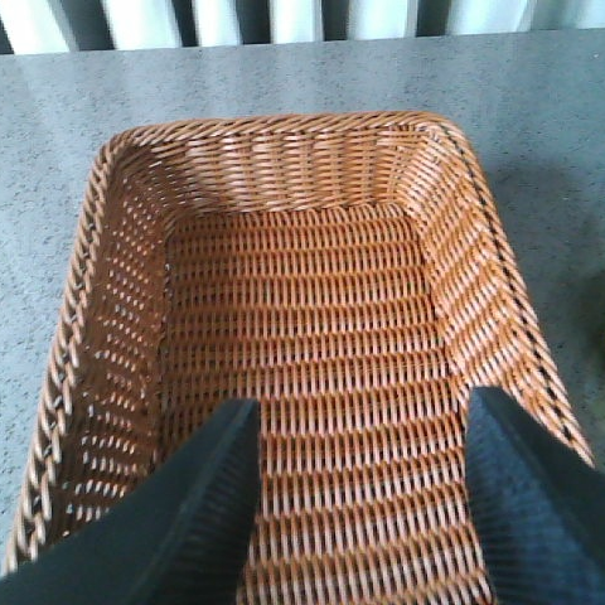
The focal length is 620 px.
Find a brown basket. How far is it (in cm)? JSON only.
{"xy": [314, 265], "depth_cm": 41.8}
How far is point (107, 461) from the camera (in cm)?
29.9
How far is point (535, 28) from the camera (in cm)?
66.1
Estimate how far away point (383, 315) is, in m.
0.395
